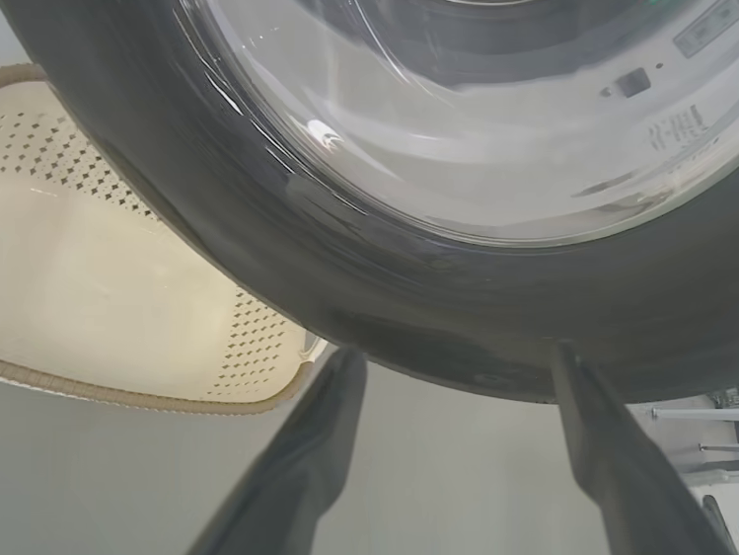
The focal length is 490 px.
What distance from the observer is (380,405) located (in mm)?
631

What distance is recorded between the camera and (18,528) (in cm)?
39.9

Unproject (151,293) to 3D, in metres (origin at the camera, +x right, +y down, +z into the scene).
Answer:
(-0.212, 0.016, 0.533)

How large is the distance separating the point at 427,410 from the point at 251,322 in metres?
0.282

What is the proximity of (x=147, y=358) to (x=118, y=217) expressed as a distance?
0.138 metres

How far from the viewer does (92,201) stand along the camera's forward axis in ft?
1.601

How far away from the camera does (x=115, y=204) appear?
50.1cm

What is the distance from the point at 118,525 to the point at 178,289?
0.728 feet

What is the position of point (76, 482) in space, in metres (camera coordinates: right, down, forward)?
(-0.229, 0.163, 0.431)

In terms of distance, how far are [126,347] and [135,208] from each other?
0.434 feet

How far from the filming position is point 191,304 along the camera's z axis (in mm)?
557

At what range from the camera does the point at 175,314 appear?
543mm

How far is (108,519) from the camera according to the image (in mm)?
433

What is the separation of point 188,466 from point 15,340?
0.579 feet

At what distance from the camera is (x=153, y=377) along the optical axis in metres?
0.509

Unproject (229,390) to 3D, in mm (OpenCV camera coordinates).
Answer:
(-137, 115, 528)

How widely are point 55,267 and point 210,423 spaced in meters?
0.197

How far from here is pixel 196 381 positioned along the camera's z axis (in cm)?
53.0
